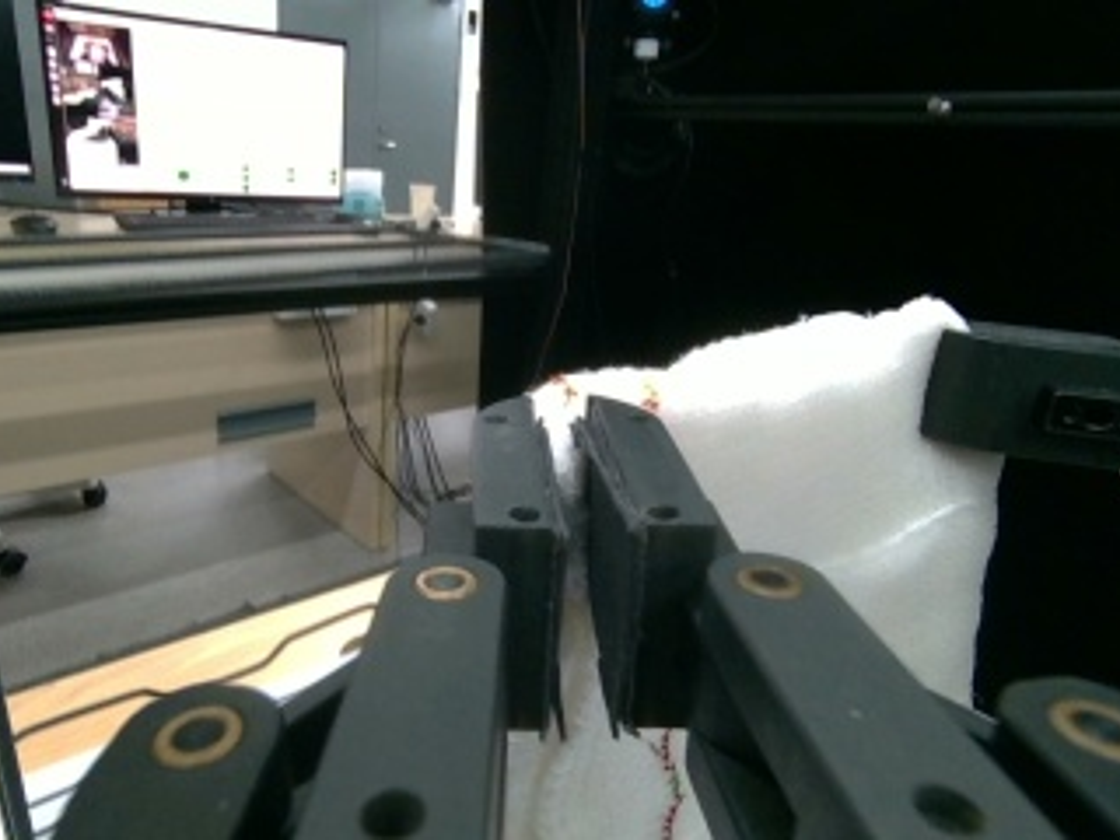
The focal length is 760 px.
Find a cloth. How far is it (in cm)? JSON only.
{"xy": [785, 404], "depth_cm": 14.2}
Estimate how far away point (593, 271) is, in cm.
148.2
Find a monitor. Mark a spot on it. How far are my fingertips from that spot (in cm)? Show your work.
Where the fingertips would meet: at (545, 470), depth ≈ 11.4 cm
Monitor: at (197, 106), depth ≈ 157.6 cm
Ahead = object depth - fingertip depth = 157.6 - 11.4 = 146.2 cm
Right of the fingertips ≈ -60.0 cm
Down from the fingertips ≈ -66.2 cm
Distance = √(ahead² + right² + down²) = √(146.2² + (-60.0)² + (-66.2)²) = 171.3 cm
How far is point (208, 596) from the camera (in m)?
1.58
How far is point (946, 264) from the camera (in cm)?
105.9
